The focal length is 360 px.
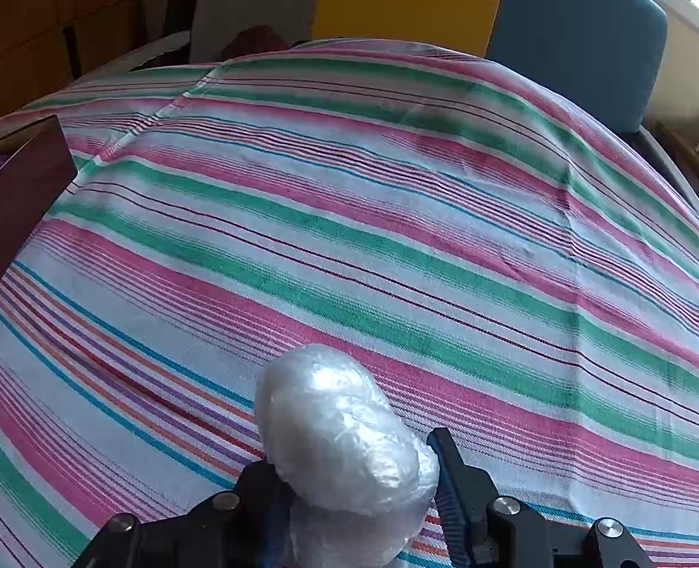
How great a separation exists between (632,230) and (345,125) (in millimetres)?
244

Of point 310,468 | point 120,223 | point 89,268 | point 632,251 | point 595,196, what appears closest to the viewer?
point 310,468

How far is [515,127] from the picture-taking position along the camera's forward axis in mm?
242

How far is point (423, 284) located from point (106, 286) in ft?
0.511

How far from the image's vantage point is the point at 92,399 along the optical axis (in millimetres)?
113

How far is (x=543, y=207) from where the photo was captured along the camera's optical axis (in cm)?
22.4

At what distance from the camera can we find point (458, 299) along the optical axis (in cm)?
16.5

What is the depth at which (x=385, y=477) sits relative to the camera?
0.069 meters

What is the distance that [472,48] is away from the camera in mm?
613

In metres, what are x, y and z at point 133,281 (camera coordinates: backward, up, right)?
(-0.153, 0.005, -0.105)

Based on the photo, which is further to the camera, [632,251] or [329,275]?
[632,251]

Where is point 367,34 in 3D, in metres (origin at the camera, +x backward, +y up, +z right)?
(-0.666, 0.564, 0.032)

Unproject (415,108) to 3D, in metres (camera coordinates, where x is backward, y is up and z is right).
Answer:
(-0.260, 0.141, 0.049)

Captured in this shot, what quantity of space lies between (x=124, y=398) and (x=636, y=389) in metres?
0.243

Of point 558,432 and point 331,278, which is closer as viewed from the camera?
point 558,432

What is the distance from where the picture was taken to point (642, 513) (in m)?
0.097

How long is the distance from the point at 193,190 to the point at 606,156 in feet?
1.076

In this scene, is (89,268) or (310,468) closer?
(310,468)

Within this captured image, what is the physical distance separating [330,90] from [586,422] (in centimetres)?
30.1

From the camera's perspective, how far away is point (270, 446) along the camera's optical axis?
0.255 feet

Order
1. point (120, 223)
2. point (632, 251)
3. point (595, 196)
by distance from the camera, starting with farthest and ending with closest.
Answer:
point (595, 196) → point (632, 251) → point (120, 223)

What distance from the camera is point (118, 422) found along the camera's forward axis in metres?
0.110

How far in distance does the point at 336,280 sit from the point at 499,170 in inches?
6.26
